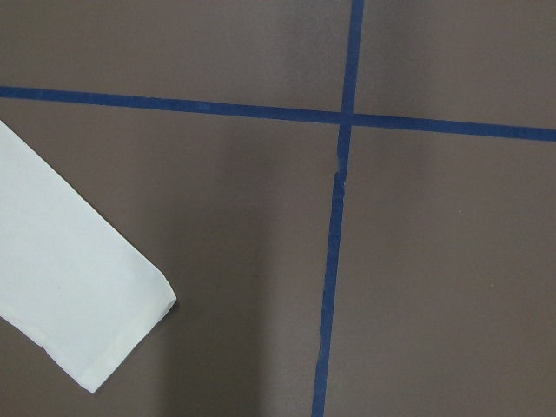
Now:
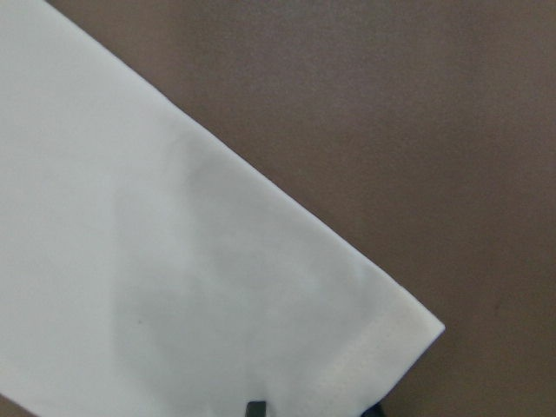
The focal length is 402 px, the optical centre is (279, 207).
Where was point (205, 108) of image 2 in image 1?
[92, 198]
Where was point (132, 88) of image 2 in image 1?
[61, 188]
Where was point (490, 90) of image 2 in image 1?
[214, 196]
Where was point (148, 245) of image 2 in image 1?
[66, 257]
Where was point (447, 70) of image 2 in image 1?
[196, 186]
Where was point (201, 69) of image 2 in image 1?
[91, 181]
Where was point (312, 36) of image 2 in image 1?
[139, 168]
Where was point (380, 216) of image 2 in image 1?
[166, 248]
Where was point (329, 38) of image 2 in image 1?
[147, 170]
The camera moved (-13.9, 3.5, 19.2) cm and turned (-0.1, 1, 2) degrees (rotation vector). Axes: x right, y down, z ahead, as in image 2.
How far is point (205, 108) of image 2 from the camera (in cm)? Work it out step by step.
Same point in image 1: (92, 198)
Lens distortion: small
Without the rotation = (92, 198) rotated by (0.1, -1, -2) degrees = (83, 204)
Parallax in x = 83 - 205 = -122 px
Pixels from centre = 83 - 279 = -196 px
Depth = (focal length × move right - pixels from centre × move ahead) / parallax = (402 × (-13.9) - (-196) × 19.2) / (-122) = (-5587.8 - (-3763.2)) / (-122) = -1824.6 / (-122) = 15.0 cm
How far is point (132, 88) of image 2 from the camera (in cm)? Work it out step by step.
Same point in image 1: (61, 188)
Lens distortion: small
Without the rotation = (61, 188) rotated by (0.1, -1, -2) degrees = (51, 195)
Parallax in y = 195 - 88 = 107 px
Pixels from centre = 195 - 207 = -12 px
Depth = (focal length × move down - pixels from centre × move ahead) / parallax = (402 × 3.5 - (-12) × 19.2) / 107 = (1407 - (-230.4)) / 107 = 1637.4 / 107 = 15.3 cm
